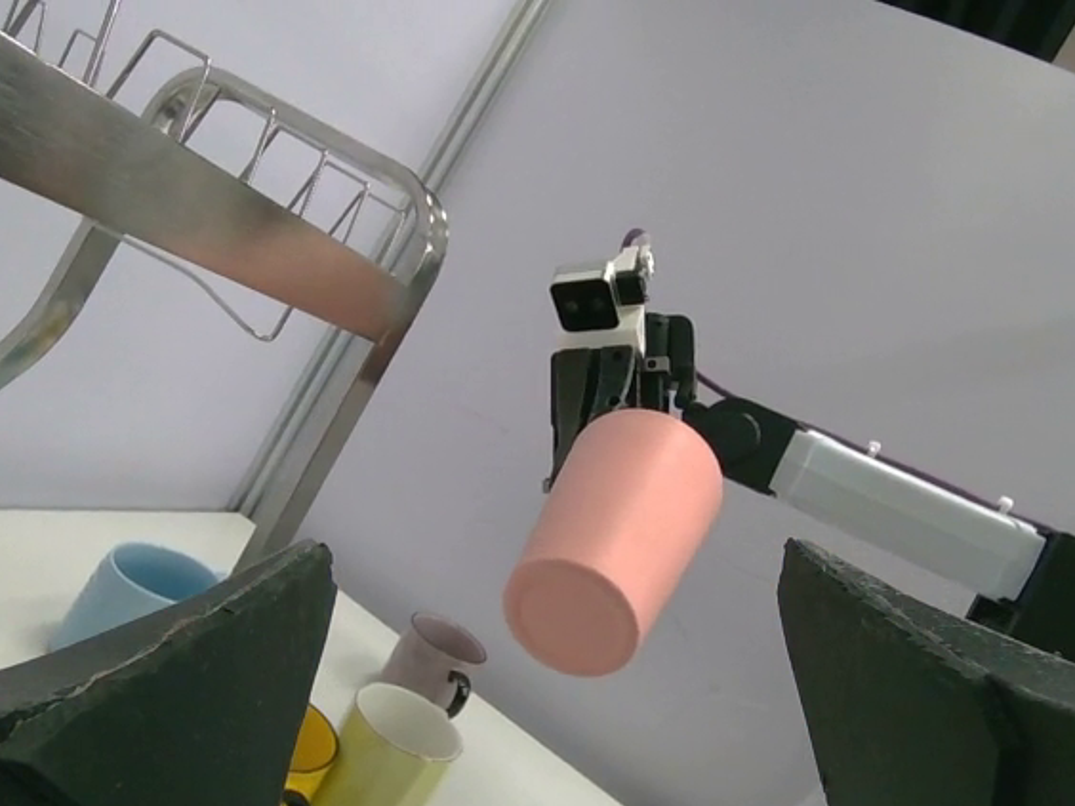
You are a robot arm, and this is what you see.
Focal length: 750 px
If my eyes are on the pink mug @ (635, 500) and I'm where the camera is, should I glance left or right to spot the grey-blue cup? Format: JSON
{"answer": "left"}
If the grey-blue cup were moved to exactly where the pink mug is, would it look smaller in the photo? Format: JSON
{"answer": "no"}
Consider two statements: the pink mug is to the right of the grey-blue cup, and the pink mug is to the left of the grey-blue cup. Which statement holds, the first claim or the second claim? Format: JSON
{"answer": "the first claim"}
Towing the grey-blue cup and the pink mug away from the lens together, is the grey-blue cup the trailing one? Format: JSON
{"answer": "no"}
